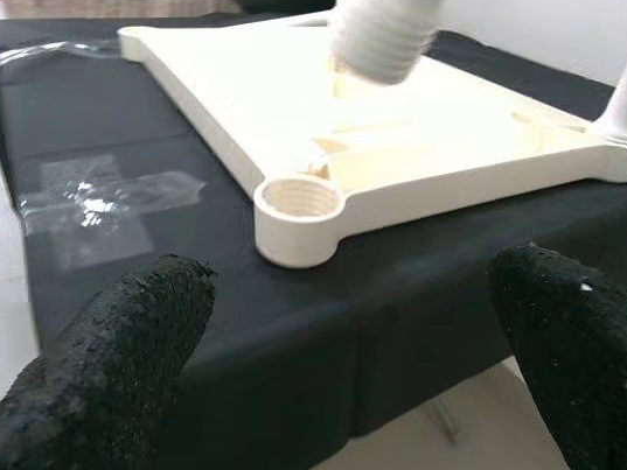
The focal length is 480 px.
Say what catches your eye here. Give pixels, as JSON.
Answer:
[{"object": "round empty corner socket", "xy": [298, 208]}]

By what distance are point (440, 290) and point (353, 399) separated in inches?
3.79

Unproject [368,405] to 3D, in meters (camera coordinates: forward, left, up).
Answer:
(0.339, -0.039, -0.122)

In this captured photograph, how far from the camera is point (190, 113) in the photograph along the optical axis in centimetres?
50.1

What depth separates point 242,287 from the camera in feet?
0.98

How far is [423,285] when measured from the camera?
322mm

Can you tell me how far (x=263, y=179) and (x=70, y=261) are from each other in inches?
5.56

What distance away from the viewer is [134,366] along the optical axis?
67 mm

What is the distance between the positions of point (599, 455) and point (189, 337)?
0.226 ft

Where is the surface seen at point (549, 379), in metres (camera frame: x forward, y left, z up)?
(0.081, -0.040, -0.025)

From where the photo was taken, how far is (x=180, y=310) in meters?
0.09

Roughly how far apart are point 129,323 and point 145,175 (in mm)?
357

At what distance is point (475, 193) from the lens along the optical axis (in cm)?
39.7

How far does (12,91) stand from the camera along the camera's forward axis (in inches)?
21.19

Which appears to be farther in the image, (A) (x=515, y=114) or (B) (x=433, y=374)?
(A) (x=515, y=114)

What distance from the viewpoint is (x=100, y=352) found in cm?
6.3

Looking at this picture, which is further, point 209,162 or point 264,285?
point 209,162

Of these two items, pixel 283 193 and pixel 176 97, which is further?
pixel 176 97
